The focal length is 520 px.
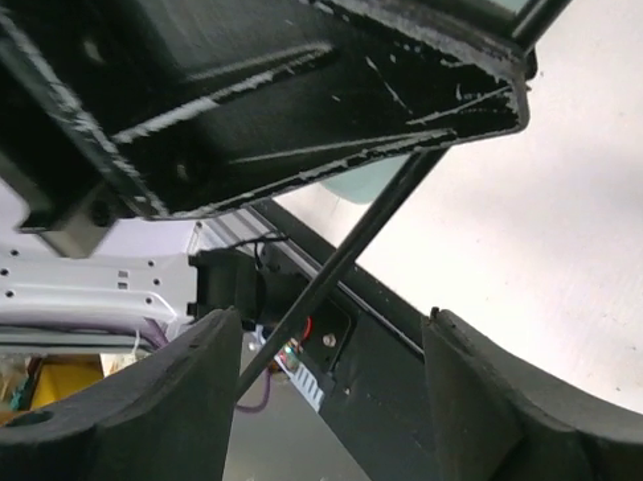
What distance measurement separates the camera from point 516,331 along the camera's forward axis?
1.285 feet

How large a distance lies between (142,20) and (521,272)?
36.0 centimetres

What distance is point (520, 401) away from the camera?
0.08 m

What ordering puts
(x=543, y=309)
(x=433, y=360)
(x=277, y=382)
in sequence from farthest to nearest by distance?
(x=277, y=382) → (x=543, y=309) → (x=433, y=360)

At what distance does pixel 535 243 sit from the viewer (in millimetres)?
392

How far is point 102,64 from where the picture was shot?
0.10m

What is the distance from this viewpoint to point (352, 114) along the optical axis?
99mm

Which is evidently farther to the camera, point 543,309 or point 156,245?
point 156,245

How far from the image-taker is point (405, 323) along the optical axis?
48.2 cm

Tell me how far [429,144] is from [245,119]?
0.125ft

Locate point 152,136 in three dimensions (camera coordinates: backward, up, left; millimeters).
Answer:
(-110, 22, 35)

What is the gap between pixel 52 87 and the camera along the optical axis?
98 millimetres

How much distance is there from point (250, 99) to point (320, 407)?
0.49m

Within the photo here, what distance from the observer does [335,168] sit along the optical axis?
0.10 m

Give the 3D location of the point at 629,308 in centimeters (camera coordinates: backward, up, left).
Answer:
(-33.3, -4.5, -20.4)

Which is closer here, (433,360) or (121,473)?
(121,473)

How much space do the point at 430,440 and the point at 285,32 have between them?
416 millimetres
